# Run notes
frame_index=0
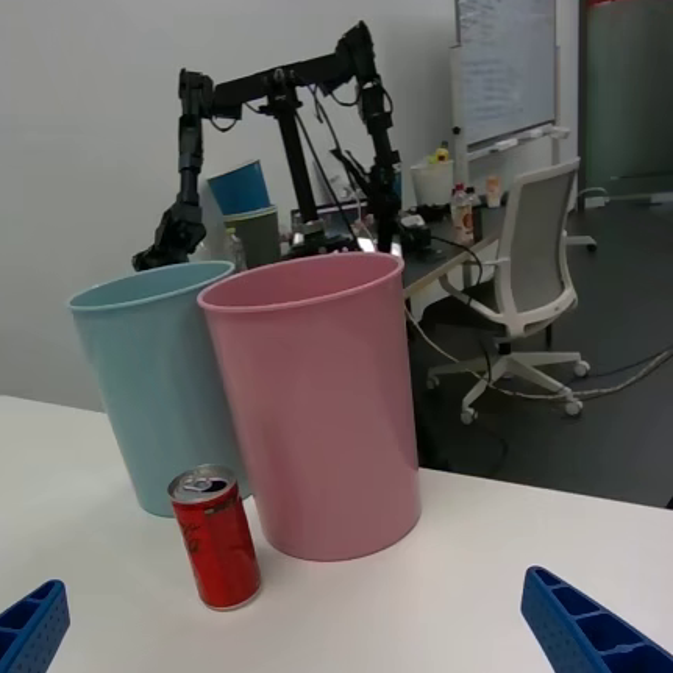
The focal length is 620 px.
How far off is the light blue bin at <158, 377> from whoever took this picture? 21.6 inches
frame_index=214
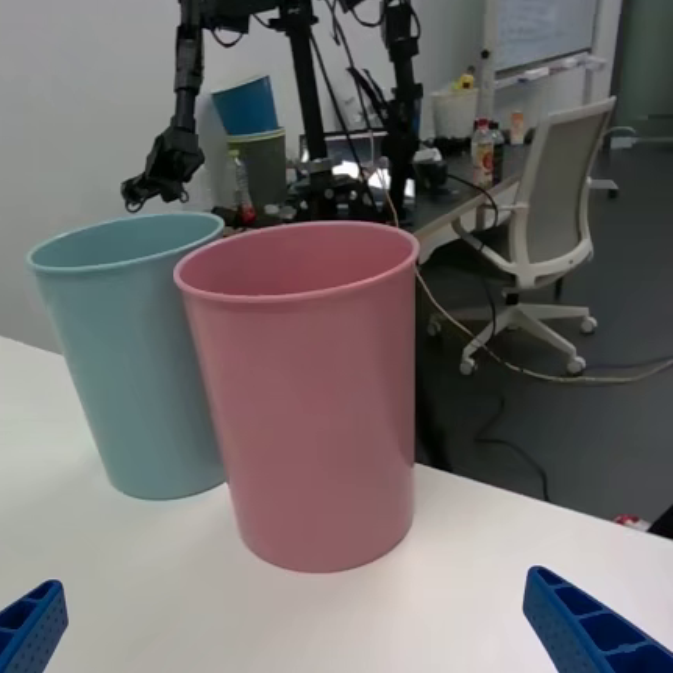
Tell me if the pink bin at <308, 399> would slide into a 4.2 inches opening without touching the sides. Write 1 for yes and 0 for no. 0
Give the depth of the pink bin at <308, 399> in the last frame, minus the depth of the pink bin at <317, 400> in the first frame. -2.6 inches
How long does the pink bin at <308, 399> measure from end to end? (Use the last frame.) 10.4 inches
